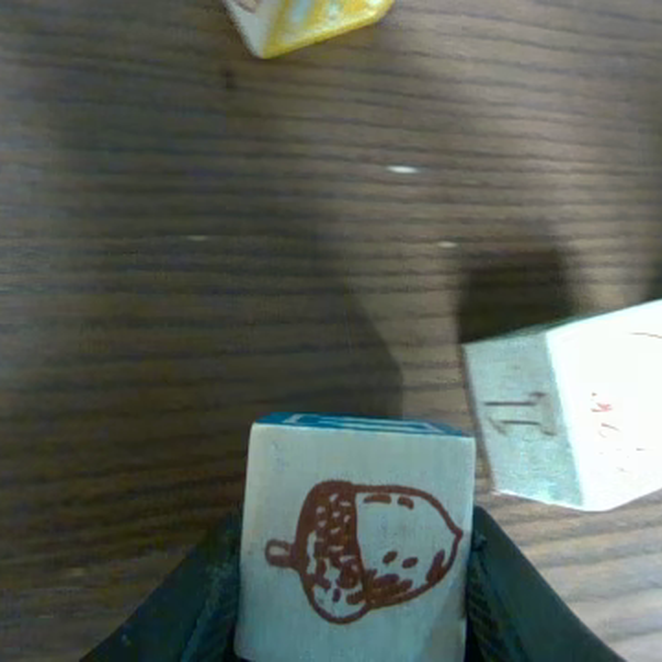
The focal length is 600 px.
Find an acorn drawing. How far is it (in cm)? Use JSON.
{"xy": [370, 552], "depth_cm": 7.7}
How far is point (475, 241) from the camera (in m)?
0.13
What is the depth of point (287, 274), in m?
0.11
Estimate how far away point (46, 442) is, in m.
0.10
